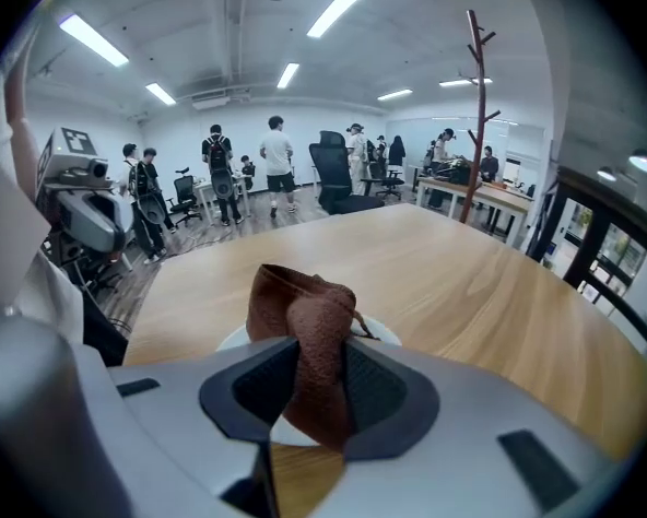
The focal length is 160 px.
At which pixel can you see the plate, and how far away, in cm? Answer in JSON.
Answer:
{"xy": [236, 336], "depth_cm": 15.7}

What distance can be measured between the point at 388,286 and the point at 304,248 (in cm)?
17.8

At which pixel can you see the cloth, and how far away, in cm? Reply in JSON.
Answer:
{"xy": [306, 343], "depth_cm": 9.6}

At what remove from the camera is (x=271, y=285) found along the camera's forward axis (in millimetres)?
131

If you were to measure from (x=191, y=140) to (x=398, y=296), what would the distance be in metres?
5.50

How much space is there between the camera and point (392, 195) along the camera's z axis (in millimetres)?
4026

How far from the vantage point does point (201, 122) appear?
2.95m

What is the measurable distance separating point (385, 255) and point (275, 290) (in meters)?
0.23

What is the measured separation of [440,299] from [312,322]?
0.645ft

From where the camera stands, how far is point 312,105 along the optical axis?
3.86 meters

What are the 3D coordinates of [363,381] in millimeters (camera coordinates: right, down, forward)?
(22, 67, 77)

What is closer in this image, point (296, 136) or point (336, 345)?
point (336, 345)

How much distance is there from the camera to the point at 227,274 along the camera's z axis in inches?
10.50

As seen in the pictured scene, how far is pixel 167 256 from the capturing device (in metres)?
1.95

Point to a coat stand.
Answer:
(477,81)

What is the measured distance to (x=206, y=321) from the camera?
0.18 metres

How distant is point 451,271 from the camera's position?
24.7 cm

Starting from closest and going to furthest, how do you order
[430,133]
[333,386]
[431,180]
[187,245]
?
1. [333,386]
2. [431,180]
3. [187,245]
4. [430,133]

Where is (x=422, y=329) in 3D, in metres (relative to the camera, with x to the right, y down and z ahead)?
(0.114, 0.081, 0.167)

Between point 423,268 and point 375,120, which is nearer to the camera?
point 423,268
